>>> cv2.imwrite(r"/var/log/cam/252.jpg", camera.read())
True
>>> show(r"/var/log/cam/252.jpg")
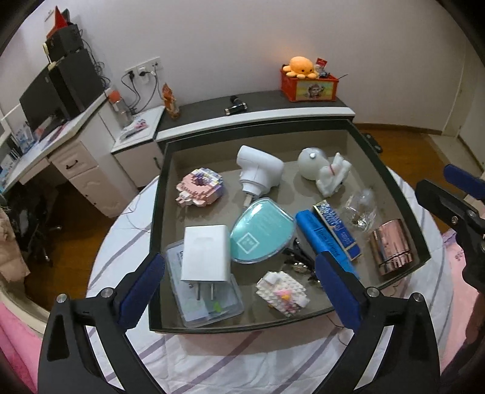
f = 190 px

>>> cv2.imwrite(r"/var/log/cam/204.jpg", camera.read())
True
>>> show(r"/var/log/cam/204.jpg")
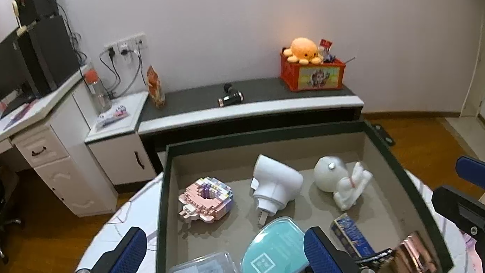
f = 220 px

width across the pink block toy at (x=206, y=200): 6.3cm.
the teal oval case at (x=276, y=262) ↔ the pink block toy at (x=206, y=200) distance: 10.0cm.
